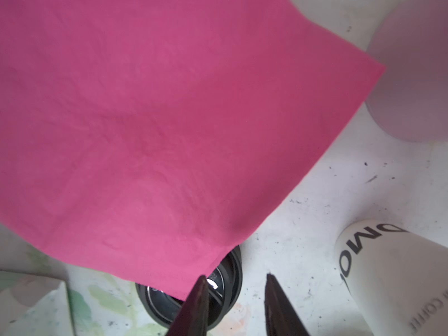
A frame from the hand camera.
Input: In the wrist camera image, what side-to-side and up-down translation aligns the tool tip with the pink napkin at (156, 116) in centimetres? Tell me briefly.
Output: Jog 5.5 centimeters left and 6.5 centimeters up.
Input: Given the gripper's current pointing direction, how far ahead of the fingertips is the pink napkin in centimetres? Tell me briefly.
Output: I'd say 6.7 centimeters.
